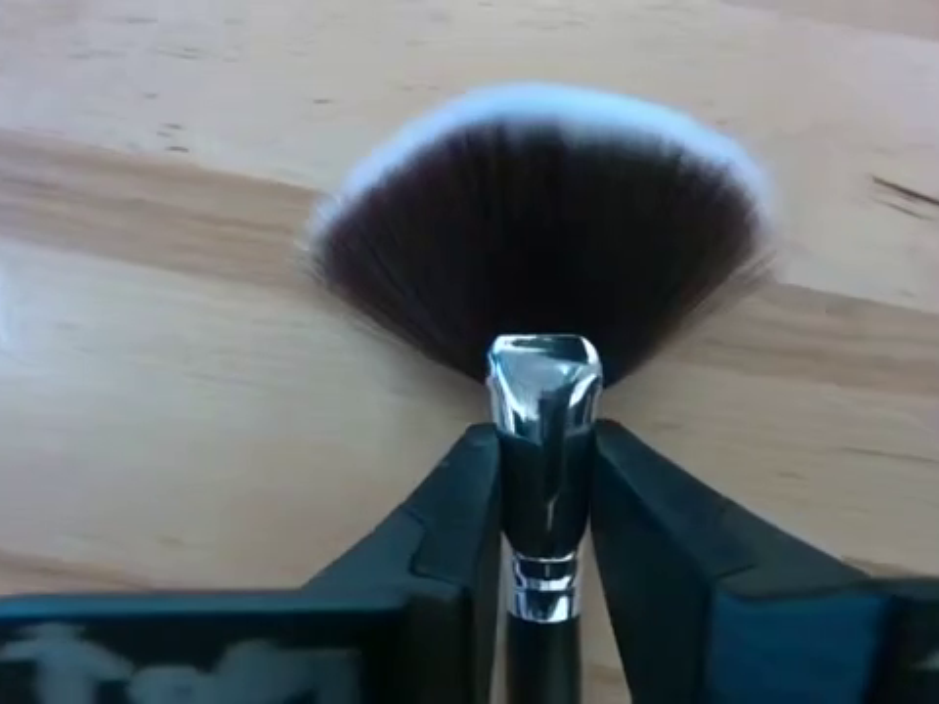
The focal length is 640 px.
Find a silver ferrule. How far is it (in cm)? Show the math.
Location: (542, 364)
Edges: (545, 335), (545, 620)
Span in pixels = 620 - 335 = 285 px
True span ≈ 4.5 cm
Distance = focal length × true span / span in pixels = 640 × 4.5 / 285 = 10.1 cm
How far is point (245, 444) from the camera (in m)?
0.108
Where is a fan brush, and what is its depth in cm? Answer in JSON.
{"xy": [533, 233], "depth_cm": 10.4}
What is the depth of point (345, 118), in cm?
10.4
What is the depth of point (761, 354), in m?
0.104
